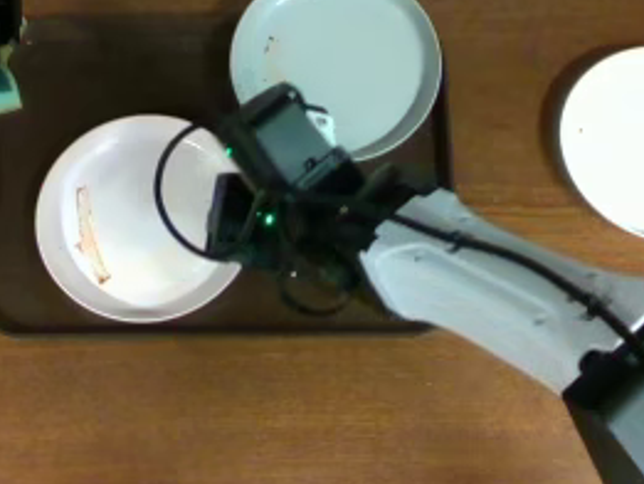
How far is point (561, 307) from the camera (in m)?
0.52
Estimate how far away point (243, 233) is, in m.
0.81
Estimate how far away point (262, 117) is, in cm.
68.9
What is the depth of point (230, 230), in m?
0.81
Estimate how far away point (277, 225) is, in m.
0.78
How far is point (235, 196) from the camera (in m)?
0.81
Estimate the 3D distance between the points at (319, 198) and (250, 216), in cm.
12.3
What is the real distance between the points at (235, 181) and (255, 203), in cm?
2.2
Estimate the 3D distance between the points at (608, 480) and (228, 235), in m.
0.37
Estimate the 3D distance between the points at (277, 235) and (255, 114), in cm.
12.1
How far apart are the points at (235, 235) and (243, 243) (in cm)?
0.8
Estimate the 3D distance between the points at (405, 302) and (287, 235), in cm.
15.9
